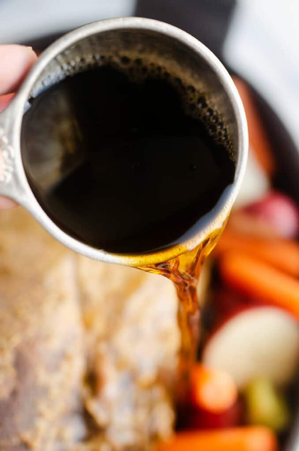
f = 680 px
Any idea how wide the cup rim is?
0.067 m
